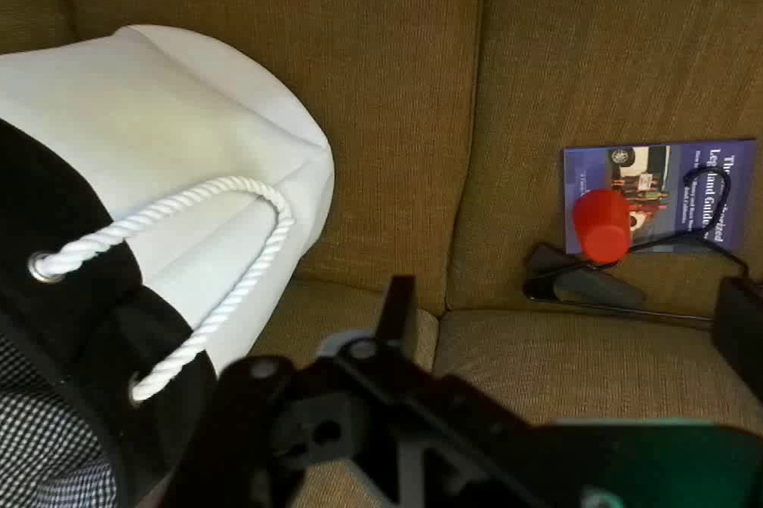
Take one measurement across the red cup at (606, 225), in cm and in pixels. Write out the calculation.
Actual span ≈ 7.0 cm
Edges: (574, 227), (629, 225)
Span in the image = √((629 - 574)² + (227 - 225)²) = 55 px
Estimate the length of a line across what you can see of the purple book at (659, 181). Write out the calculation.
Actual span ≈ 12.4 cm
Edges: (659, 144), (661, 235)
Span in the image = √((661 - 659)² + (235 - 144)²) = 91 px
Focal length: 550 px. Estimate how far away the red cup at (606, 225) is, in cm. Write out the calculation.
Distance = focal length × actual span / span in the image = 550 × 7.0 / 55 = 70.0 cm
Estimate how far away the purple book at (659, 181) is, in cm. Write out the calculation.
Distance = focal length × actual span / span in the image = 550 × 12.4 / 91 = 74.9 cm
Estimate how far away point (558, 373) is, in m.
0.739
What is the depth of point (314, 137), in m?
0.730
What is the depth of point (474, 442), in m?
0.082
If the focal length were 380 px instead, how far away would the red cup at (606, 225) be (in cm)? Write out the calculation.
Distance = focal length × actual span / span in the image = 380 × 7.0 / 55 = 48.4 cm
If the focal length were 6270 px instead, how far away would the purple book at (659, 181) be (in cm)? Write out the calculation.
Distance = focal length × actual span / span in the image = 6270 × 12.4 / 91 = 854.4 cm
